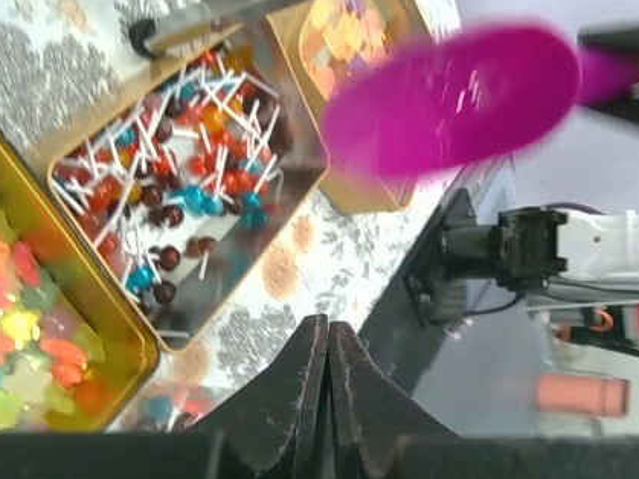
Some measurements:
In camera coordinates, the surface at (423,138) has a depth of 24 centimetres.
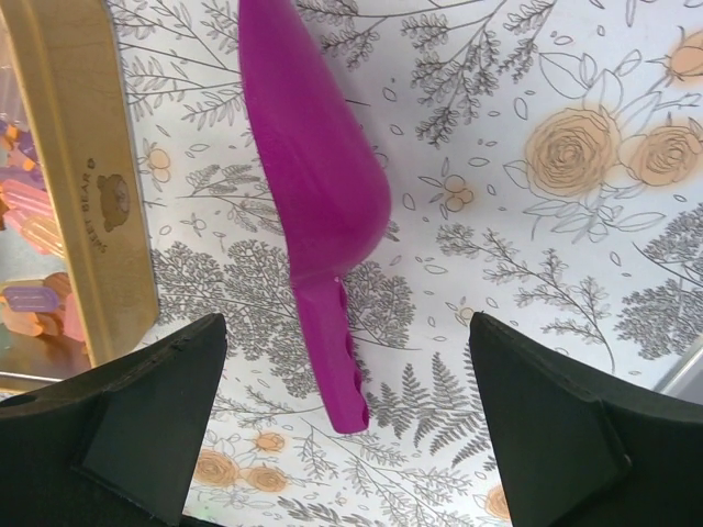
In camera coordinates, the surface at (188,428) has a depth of 11 centimetres.
